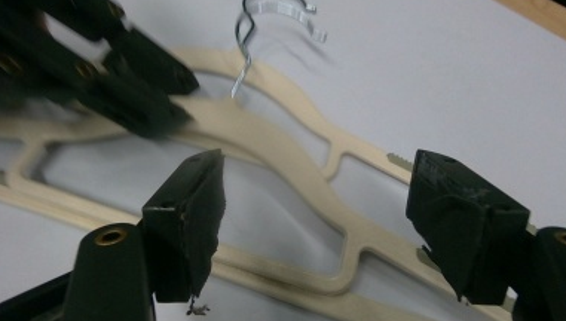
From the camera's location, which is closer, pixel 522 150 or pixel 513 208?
pixel 513 208

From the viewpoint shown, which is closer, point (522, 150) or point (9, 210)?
point (9, 210)

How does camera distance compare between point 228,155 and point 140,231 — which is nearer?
point 140,231

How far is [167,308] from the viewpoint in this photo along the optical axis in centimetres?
12.4

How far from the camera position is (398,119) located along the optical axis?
7.36 inches

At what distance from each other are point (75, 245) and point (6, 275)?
0.083 ft

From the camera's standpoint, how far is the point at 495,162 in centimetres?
17.6

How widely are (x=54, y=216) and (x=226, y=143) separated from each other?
82 millimetres

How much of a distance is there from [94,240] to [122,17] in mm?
119

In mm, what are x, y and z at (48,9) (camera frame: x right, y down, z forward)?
(-96, -62, 131)

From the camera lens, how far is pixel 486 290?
7.1 cm

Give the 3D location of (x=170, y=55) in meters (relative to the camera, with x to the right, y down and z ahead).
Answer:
(-0.054, -0.050, 0.154)

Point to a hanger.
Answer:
(290,159)

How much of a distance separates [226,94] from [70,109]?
0.082 meters

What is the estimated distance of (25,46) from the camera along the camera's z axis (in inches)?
4.16

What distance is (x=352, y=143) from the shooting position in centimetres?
17.3

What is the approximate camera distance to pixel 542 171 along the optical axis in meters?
0.175

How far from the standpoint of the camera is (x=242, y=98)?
0.186 meters
